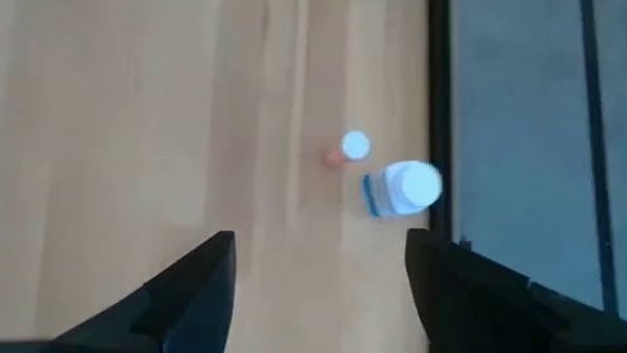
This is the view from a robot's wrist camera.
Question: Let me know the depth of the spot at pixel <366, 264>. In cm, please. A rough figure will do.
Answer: 44 centimetres

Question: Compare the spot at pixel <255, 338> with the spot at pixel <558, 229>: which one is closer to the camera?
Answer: the spot at pixel <255, 338>

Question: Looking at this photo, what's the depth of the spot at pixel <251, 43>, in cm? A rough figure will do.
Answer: 44 centimetres

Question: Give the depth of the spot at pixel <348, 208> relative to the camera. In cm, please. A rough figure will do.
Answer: 45 centimetres

